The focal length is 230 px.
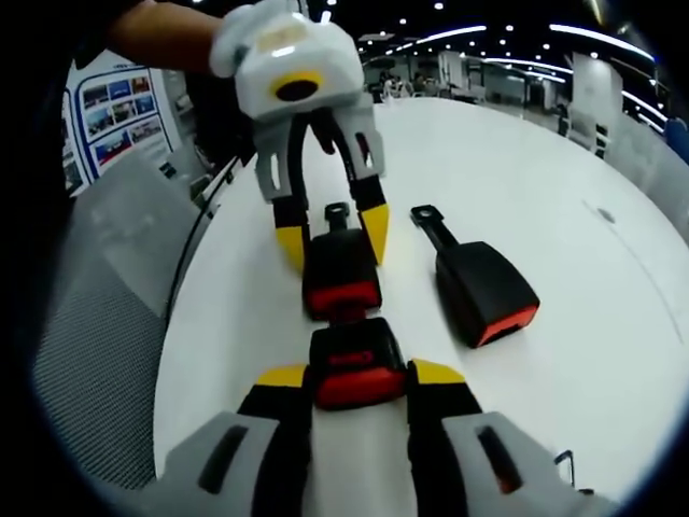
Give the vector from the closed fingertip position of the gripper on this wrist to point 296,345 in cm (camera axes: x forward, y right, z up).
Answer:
(1.9, -4.2, 0.6)

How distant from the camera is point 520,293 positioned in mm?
108

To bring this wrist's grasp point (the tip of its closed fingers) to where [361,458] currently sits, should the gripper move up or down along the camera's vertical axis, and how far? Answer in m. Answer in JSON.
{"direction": "down", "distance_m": 0.042}

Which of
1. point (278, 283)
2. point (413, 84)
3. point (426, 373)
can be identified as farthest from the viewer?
point (413, 84)

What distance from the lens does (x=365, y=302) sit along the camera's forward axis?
143mm

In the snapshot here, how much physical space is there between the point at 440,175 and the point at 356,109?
19.6 centimetres

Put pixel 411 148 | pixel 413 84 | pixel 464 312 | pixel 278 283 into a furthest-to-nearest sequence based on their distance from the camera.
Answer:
pixel 413 84 → pixel 411 148 → pixel 278 283 → pixel 464 312

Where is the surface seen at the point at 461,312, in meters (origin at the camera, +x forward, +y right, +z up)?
(0.127, 0.067, -0.030)

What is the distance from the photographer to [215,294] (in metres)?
0.191

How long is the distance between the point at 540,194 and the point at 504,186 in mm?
63

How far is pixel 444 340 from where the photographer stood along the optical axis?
130 mm

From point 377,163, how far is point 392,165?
203mm

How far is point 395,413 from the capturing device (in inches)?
4.11

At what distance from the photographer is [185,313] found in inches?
7.01

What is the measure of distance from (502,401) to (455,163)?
34.1 centimetres

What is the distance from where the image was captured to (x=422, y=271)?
17.3cm

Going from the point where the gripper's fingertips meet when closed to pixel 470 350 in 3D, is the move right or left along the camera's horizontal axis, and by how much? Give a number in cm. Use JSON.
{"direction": "right", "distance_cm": 7.0}

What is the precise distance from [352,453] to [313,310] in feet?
0.306

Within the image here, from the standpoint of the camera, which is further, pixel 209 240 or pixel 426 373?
pixel 209 240

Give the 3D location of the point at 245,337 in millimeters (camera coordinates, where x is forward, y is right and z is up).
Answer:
(153, -81, -56)

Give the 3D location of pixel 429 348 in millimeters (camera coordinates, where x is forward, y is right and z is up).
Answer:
(129, 48, -53)

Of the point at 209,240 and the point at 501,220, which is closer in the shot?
the point at 501,220

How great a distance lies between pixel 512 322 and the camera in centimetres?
10.5

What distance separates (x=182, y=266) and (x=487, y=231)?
350mm

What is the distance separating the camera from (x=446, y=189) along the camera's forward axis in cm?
25.8

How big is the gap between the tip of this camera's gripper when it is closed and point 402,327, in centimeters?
3.9

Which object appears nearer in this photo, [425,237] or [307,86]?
[307,86]
